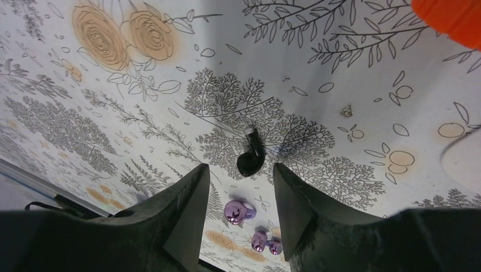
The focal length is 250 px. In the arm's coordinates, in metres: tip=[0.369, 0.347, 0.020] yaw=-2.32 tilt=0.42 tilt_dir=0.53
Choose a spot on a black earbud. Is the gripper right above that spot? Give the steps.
Black earbud: pixel (251, 160)
Spot straight below the gripper: (244, 163)
Gap right in the picture ≈ 0.004 m
Gap up in the picture ≈ 0.002 m
Picture right, in the arm's axes = (cos(yaw), sin(yaw)) = (cos(-2.32), sin(-2.32)) = (-0.681, -0.732)
Picture up, in the arm's axes = (-sin(yaw), cos(yaw)) = (0.732, -0.681)
Move = gap right * picture right + gap up * picture up = 0.004 * (-0.681, -0.732) + 0.002 * (0.732, -0.681) = (-0.001, -0.004) m
Target = tip + move = (0.369, 0.347) + (-0.001, -0.004) = (0.368, 0.343) m
Length of the move = sqrt((-0.001)^2 + (-0.004)^2) = 0.004 m
Lined up (within 0.02 m)? 0.004 < 0.02, so yes
